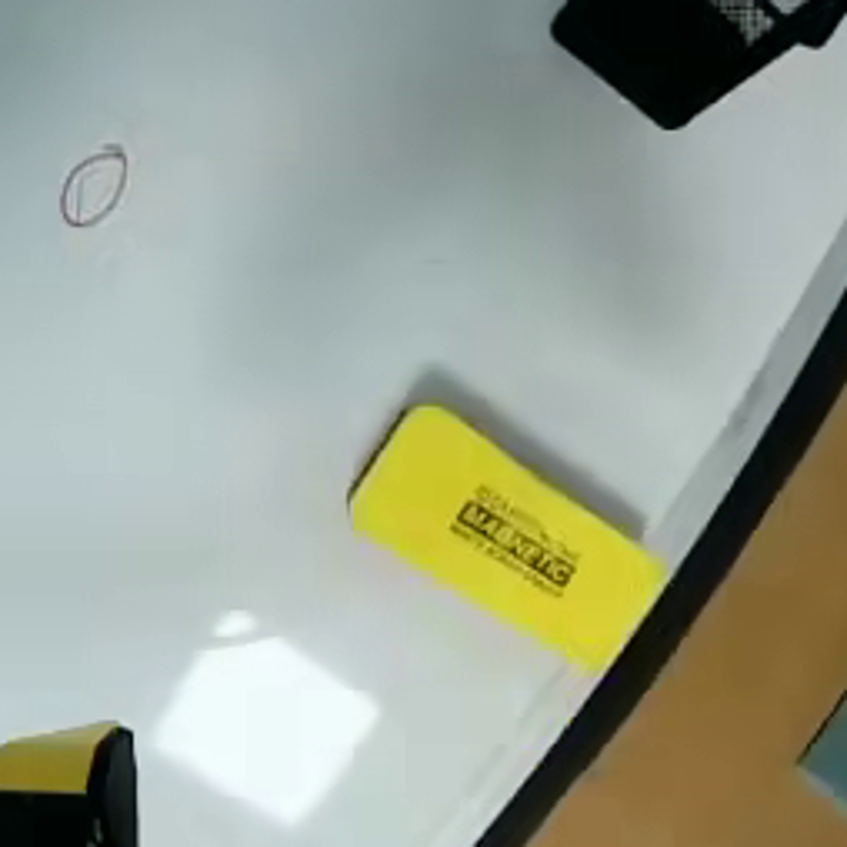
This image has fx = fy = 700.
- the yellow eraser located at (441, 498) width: 47 millimetres.
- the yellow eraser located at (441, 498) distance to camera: 229 millimetres.
